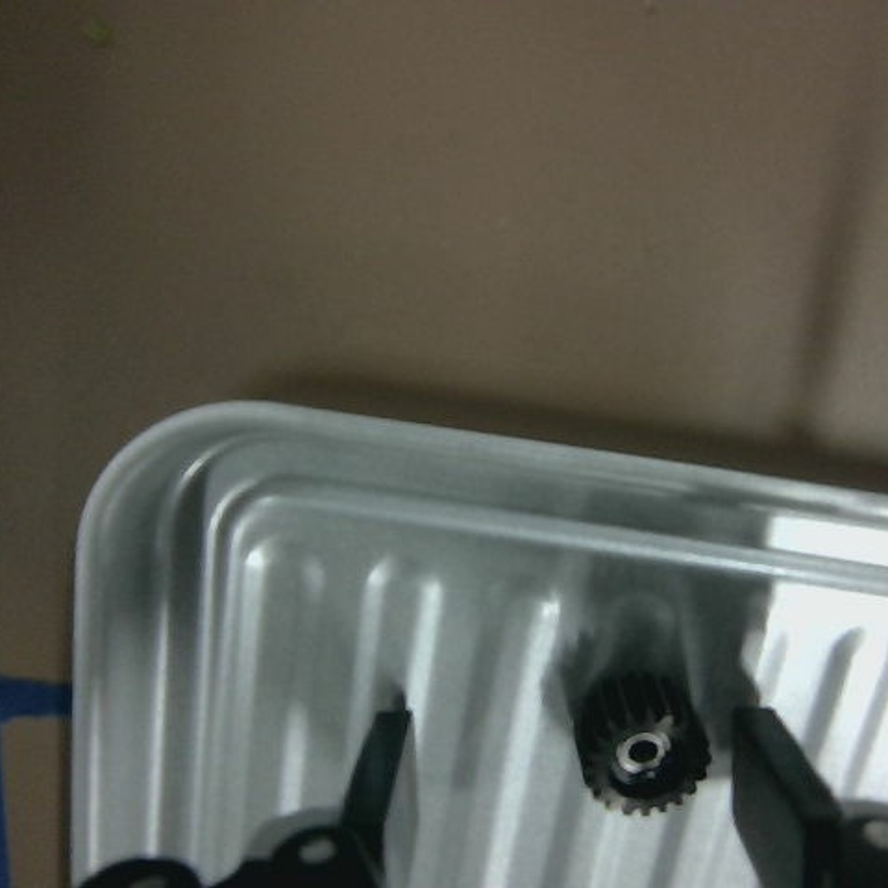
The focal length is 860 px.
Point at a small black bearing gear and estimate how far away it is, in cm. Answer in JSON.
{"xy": [642, 744], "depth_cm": 14.3}
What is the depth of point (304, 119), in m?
0.125
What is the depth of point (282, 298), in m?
0.133
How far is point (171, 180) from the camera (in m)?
0.128
